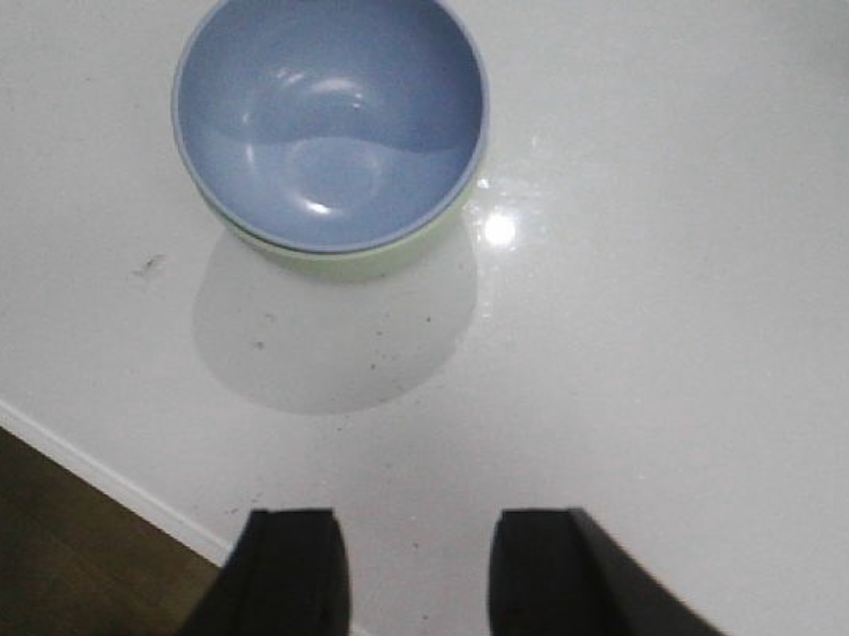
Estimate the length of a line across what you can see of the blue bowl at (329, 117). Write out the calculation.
Physical size ~ 13.2 cm
Edges: (175, 127), (484, 127)
Size in pixels = 484 - 175 = 309 px
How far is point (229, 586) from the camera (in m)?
0.10
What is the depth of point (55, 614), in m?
1.05
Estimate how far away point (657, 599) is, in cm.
8.9
